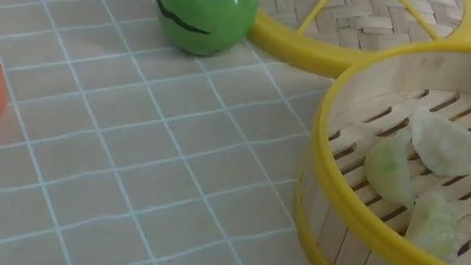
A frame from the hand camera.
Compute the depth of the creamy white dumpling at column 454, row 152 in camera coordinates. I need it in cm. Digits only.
48.4
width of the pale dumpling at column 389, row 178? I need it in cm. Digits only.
2.6
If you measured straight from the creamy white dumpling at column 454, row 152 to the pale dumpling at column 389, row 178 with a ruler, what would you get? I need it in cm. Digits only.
6.5
